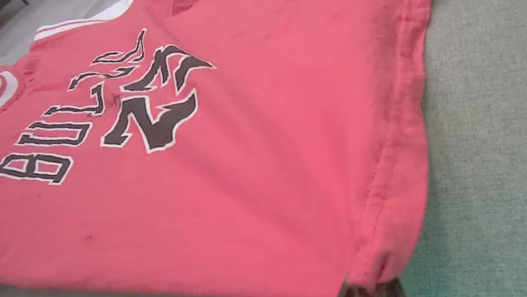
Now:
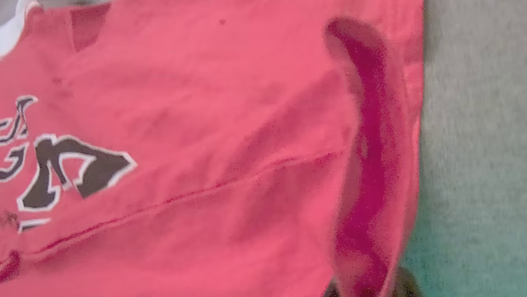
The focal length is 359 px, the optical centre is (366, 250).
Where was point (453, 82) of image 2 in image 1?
[454, 98]
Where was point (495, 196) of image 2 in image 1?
[484, 185]
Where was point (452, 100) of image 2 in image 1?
[452, 112]
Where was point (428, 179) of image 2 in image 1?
[431, 171]
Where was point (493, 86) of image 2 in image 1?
[486, 102]
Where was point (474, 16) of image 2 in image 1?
[473, 48]
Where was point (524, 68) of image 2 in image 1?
[511, 89]
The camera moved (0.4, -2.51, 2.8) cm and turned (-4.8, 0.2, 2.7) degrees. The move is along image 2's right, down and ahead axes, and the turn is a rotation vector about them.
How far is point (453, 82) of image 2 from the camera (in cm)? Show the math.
In image 1: (454, 98)
Lens distortion: small
Without the rotation = (454, 98) rotated by (4.8, -0.2, -2.7) degrees = (448, 57)
Parallax in y = 57 - 82 = -25 px
Pixels from centre = 57 - 250 = -193 px
Depth = (focal length · move down - pixels from centre · move ahead) / parallax = (359 · (-2.51) - (-193) · 2.8) / (-25) = (-901.09 - (-540.4)) / (-25) = -360.69 / (-25) = 14.4 cm
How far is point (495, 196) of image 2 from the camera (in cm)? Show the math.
In image 1: (484, 185)
Lens distortion: small
Without the rotation = (484, 185) rotated by (4.8, -0.2, -2.7) degrees = (481, 148)
Parallax in y = 148 - 196 = -48 px
Pixels from centre = 148 - 250 = -102 px
Depth = (focal length · move down - pixels from centre · move ahead) / parallax = (359 · (-2.51) - (-102) · 2.8) / (-48) = (-901.09 - (-285.6)) / (-48) = -615.49 / (-48) = 12.8 cm
